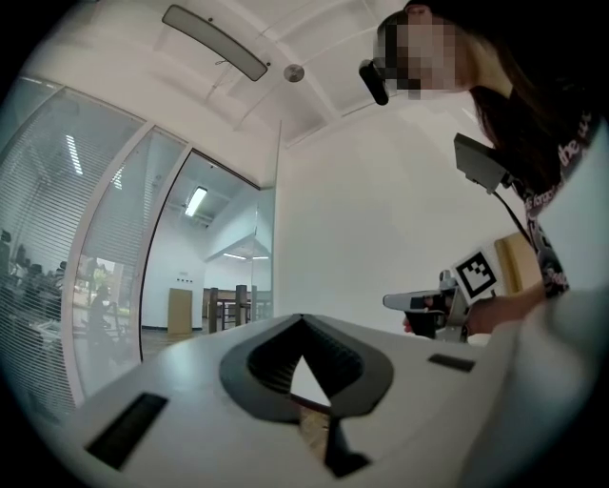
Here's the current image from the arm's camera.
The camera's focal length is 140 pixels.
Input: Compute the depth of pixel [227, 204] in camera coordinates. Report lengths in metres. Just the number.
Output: 3.496
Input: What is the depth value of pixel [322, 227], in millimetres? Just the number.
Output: 1374
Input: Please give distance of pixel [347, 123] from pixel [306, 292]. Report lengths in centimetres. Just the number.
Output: 226.7
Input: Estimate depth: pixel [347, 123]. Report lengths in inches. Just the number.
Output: 64.9
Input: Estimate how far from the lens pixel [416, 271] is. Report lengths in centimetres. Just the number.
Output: 81.0
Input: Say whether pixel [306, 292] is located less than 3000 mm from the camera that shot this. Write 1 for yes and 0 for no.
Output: 1
